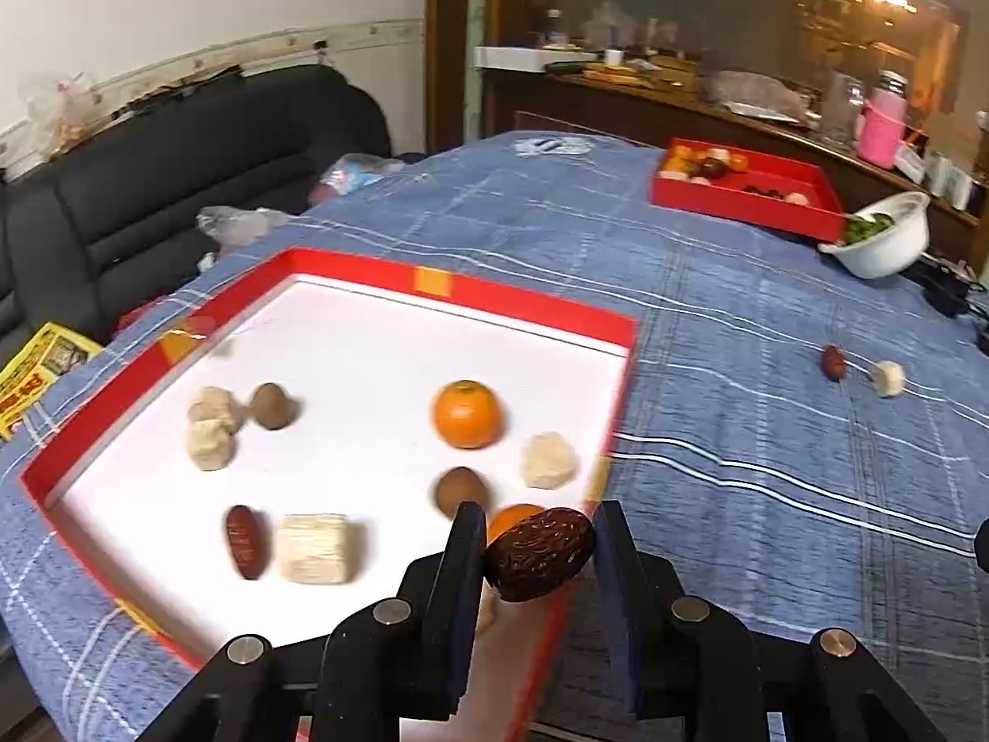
How much is the distance from the black sofa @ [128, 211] to the wrinkled dark red date @ [540, 553]? Round it. 117 cm.
please estimate depth for the black sofa
Round it. 75 cm.
If you measured the wrinkled dark red date with a tape, what would you get along its longest side? Round it. 3 cm.
What depth would a depth sensor at the camera report for the wrinkled dark red date? Round it. 11 cm.
